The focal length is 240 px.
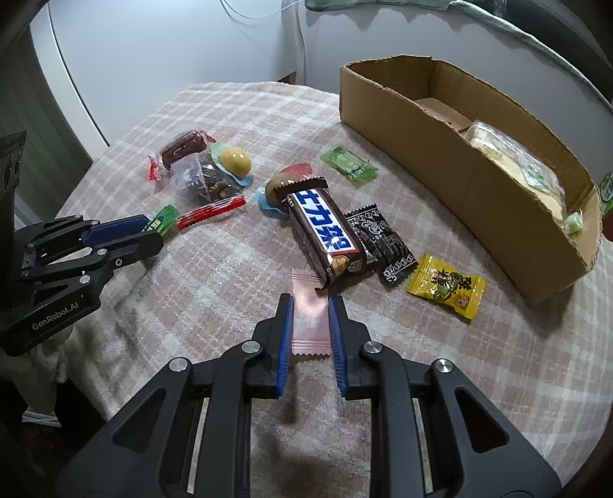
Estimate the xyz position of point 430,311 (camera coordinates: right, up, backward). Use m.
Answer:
(0.073, -0.041, -0.122)

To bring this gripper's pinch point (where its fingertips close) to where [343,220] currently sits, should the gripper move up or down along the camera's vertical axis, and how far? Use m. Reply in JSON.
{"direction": "up", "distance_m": 0.049}

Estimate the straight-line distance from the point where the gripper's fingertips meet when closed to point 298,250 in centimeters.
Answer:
3.8

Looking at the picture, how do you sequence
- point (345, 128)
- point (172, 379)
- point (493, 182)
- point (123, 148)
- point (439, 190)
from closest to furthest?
point (172, 379) < point (493, 182) < point (439, 190) < point (345, 128) < point (123, 148)

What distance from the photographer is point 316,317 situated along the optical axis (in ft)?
0.396

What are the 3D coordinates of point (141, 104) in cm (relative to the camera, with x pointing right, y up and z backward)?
(-31.1, 25.7, -30.1)

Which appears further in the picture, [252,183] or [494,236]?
[252,183]

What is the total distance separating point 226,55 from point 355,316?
0.597m

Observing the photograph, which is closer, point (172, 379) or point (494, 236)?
point (172, 379)

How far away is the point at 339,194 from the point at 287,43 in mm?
690

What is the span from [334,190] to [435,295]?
0.103 metres

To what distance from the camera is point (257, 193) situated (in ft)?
0.561

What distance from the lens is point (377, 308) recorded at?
0.126m

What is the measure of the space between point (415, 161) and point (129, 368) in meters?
0.258

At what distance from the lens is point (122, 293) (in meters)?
0.137

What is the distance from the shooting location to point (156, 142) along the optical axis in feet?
0.811

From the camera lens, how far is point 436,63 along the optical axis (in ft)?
0.670

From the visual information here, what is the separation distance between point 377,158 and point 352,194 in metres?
0.050

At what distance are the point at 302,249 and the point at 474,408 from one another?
0.417 ft

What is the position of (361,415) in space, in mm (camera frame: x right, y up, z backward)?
(27, -89, -95)

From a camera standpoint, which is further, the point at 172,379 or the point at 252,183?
the point at 252,183

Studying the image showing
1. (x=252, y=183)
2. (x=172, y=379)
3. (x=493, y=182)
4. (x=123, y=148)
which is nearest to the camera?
(x=172, y=379)

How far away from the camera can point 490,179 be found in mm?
104

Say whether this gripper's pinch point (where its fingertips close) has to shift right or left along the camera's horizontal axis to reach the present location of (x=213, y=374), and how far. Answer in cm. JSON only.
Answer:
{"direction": "left", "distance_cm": 3.3}

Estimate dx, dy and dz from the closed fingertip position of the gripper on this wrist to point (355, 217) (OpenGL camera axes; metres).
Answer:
(0.029, 0.052, -0.016)

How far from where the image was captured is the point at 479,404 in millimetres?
43

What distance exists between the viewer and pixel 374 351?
75 mm
